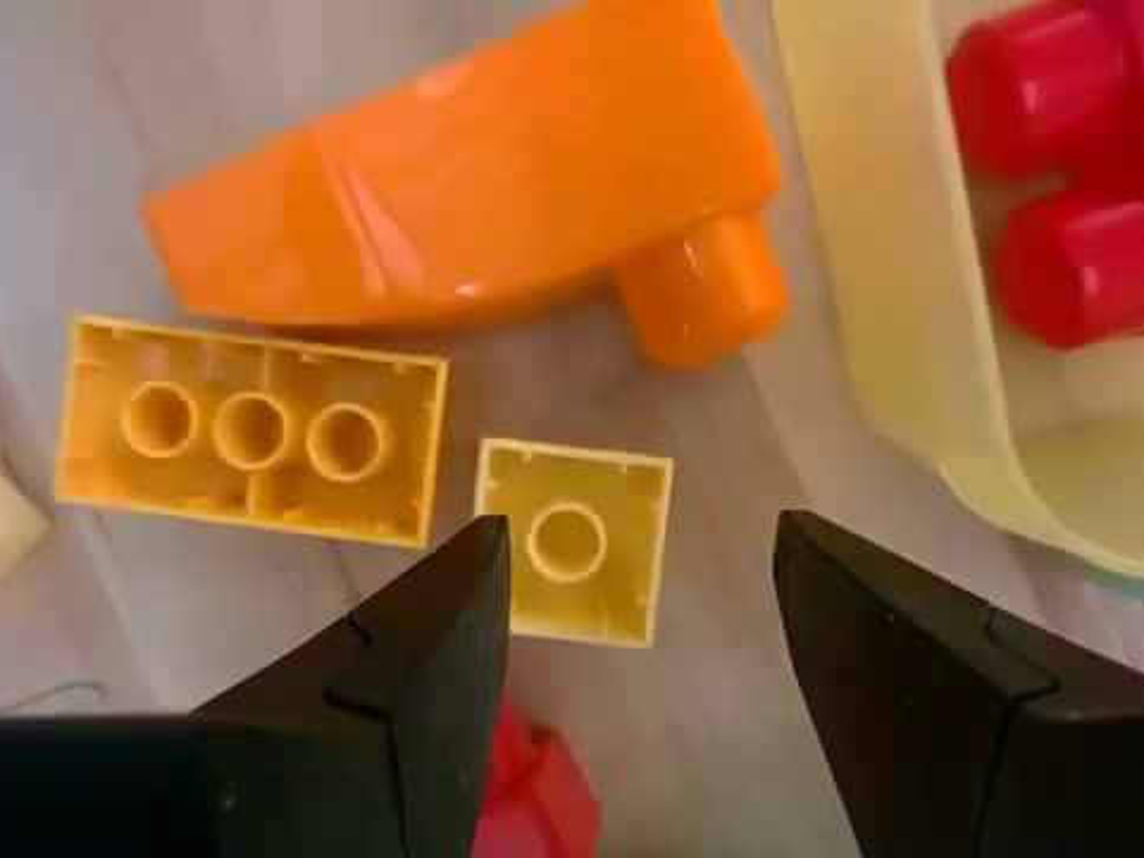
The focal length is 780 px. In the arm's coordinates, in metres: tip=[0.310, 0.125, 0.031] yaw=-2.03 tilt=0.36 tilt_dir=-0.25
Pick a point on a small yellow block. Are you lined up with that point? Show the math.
Small yellow block: at (570, 542)
Where the gripper would land: (658, 532)
Offset right in the image ≈ -0.016 m
Offset up in the image ≈ -0.002 m
Image right, in the arm's axes = (cos(yaw), sin(yaw)) = (cos(-2.03), sin(-2.03)) = (-0.443, -0.896)
Image up, in the arm's axes = (-sin(yaw), cos(yaw)) = (0.896, -0.443)
Move = offset right × image right + offset up × image up = -0.016 × (-0.443, -0.896) + (-0.002) × (0.896, -0.443) = (0.005, 0.015) m
New position = tip + move = (0.310, 0.125) + (0.005, 0.015) = (0.315, 0.140) m
Distance to move = √(0.005² + 0.015²) = 0.016 m
Lined up (within 0.02 m)? 0.016 < 0.02, so yes
